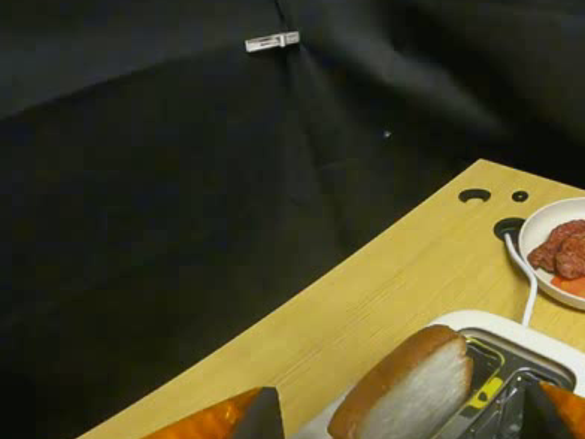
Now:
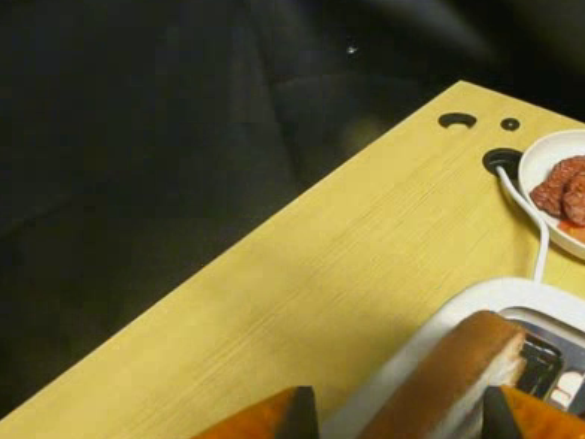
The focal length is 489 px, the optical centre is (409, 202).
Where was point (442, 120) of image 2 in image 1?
[462, 195]
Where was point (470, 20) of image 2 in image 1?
[484, 103]
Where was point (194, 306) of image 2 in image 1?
[255, 344]
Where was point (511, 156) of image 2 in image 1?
[516, 223]
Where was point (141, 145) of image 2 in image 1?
[207, 218]
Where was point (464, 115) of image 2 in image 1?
[481, 191]
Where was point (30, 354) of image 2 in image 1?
[101, 394]
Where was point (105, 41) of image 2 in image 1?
[174, 130]
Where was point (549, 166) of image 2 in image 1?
[548, 230]
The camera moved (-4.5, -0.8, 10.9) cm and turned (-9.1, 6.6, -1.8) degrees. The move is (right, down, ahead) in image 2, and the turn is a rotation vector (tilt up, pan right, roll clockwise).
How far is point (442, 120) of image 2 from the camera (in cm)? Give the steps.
Match in image 1: (462, 195)
Lens distortion: too large to triangulate
Depth ~ 60.5 cm
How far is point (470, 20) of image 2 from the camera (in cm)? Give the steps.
Match in image 1: (484, 103)
Lens distortion: too large to triangulate
Depth ~ 65.1 cm
